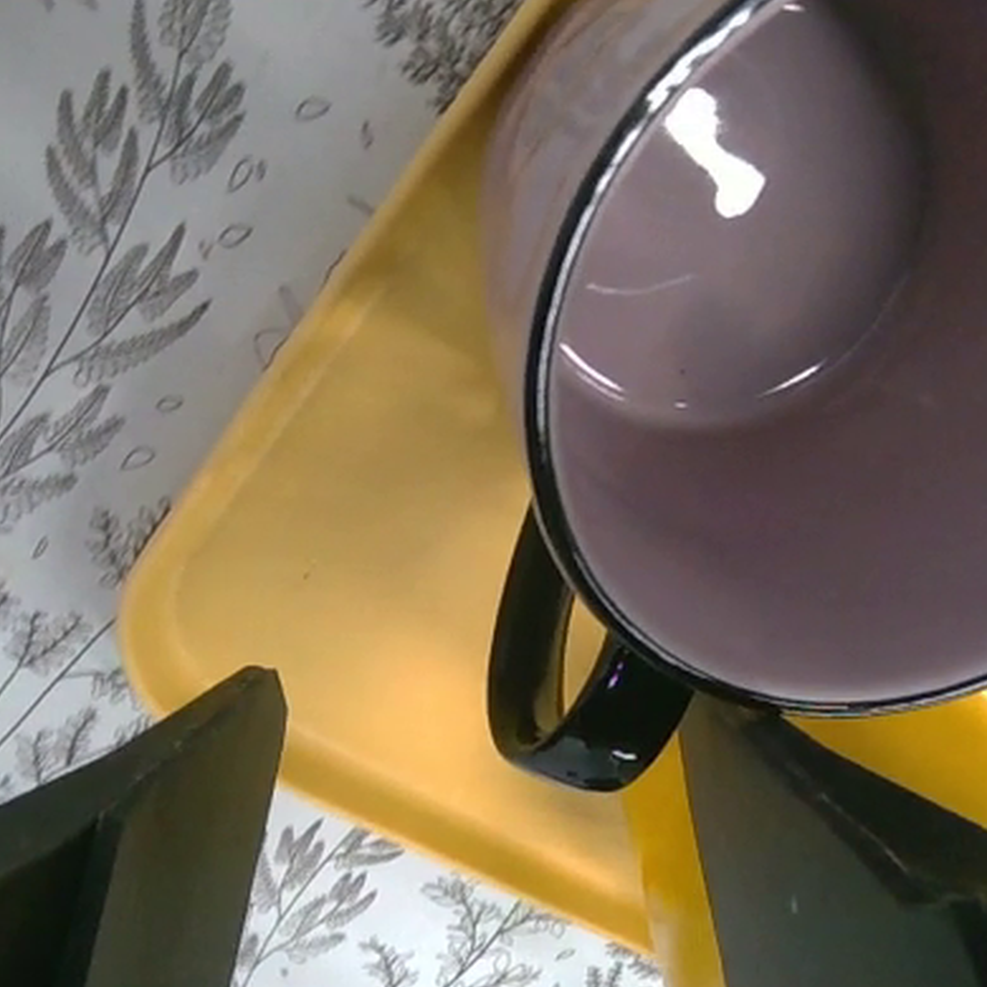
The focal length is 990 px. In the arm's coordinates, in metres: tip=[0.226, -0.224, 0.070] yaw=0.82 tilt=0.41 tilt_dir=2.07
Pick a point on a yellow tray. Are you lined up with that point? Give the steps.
Yellow tray: pixel (335, 547)
Going straight down, the gripper lands at: (444, 522)
Error right in the image ~ -0.021 m
Error up in the image ~ -0.005 m
Image right, in the arm's axes = (cos(yaw), sin(yaw)) = (cos(0.82), sin(0.82)) = (0.682, 0.731)
Image up, in the arm's axes = (-sin(yaw), cos(yaw)) = (-0.731, 0.682)
Move = error right * image right + error up * image up = -0.021 * (0.682, 0.731) + (-0.005) * (-0.731, 0.682) = (-0.011, -0.019) m
New position = tip + move = (0.226, -0.224) + (-0.011, -0.019) = (0.215, -0.243) m
Length of the move = sqrt((-0.011)**2 + (-0.019)**2) = 0.022 m
Lined up (within 0.02 m)? 0.022 >= 0.02, so no
